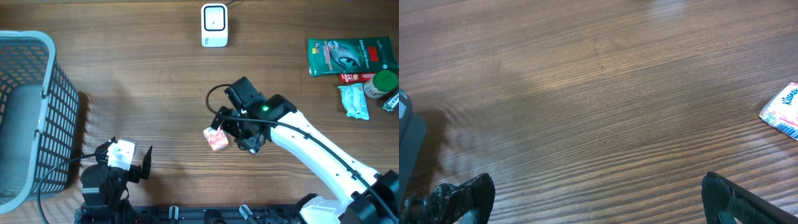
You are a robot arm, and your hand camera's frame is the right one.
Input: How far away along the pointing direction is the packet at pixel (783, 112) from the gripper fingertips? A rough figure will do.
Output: 12 cm
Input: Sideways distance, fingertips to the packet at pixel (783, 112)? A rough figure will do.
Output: 19 cm to the right
